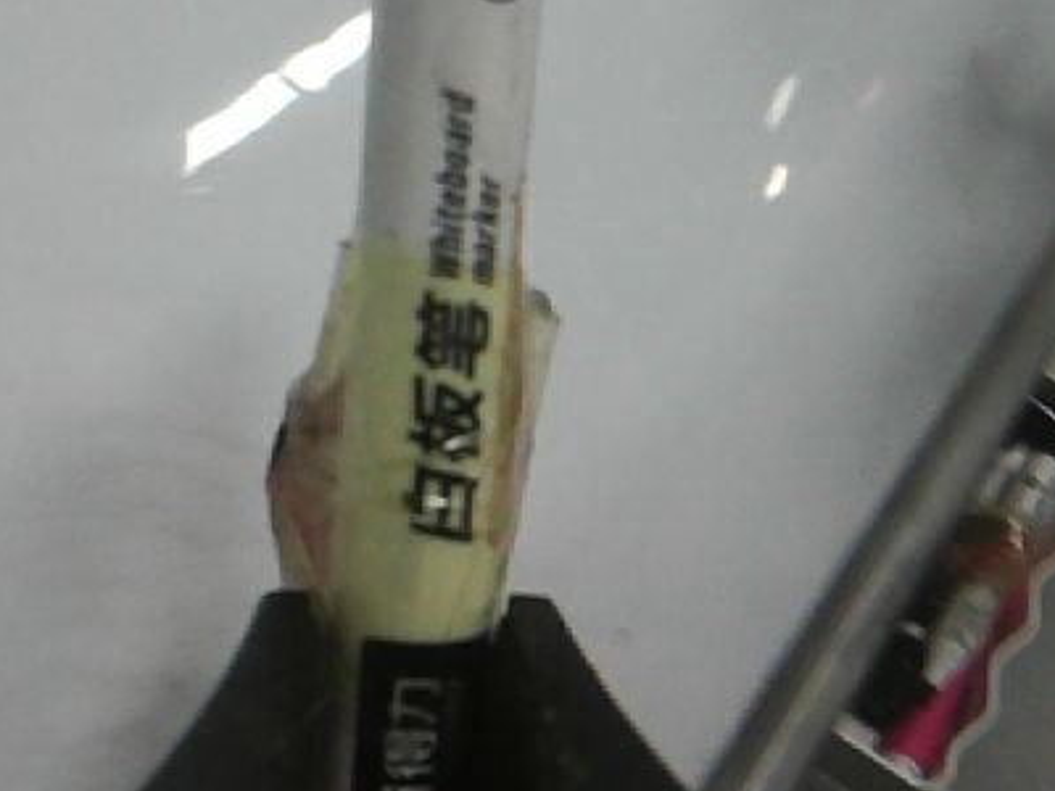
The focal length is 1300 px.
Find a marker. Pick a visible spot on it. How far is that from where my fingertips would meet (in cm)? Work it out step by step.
Where the fingertips would meet: at (406, 691), depth ≈ 11.6 cm
Marker: at (399, 465), depth ≈ 10.7 cm
Ahead = object depth - fingertip depth = 10.7 - 11.6 = -0.9 cm
Right of the fingertips ≈ -0.1 cm
Down from the fingertips ≈ -2.1 cm
Straight-line distance = √(ahead² + right² + down²) = √((-0.9)² + (-0.1)² + (-2.1)²) = 2.3 cm
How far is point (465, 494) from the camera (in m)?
0.108
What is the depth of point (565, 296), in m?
0.231
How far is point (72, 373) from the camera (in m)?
0.176
